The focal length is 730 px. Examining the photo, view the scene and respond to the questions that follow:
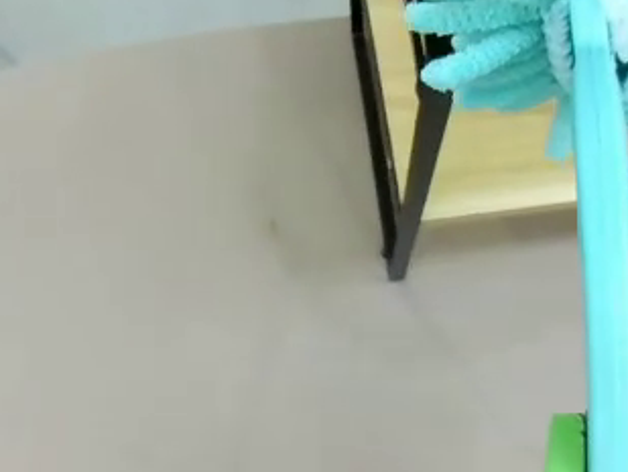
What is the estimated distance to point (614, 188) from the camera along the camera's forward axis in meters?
0.130

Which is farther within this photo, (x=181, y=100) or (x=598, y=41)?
(x=181, y=100)

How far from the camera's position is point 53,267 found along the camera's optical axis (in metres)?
0.509

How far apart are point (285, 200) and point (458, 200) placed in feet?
0.629

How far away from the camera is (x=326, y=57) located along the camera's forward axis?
58.2cm

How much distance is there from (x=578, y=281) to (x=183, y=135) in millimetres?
332

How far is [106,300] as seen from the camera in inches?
20.01

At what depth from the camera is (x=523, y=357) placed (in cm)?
54.3

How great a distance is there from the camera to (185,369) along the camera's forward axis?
0.505 m

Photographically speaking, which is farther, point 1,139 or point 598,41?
point 1,139

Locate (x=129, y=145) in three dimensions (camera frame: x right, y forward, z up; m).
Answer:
(-0.140, 0.542, 0.070)

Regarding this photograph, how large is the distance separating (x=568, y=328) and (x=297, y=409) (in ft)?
0.732

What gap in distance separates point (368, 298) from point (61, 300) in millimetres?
224

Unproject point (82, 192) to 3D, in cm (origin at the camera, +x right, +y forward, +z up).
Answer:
(-17.2, 52.7, 3.4)

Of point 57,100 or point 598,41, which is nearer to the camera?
point 598,41

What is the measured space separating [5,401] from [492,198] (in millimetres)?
356

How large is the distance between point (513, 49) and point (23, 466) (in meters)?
0.448

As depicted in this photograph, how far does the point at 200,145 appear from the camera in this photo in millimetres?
550

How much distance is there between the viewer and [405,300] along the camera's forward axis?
54.1cm

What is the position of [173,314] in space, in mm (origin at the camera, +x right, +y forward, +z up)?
(-100, 513, -55)

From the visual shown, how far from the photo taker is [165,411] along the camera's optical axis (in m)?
0.495
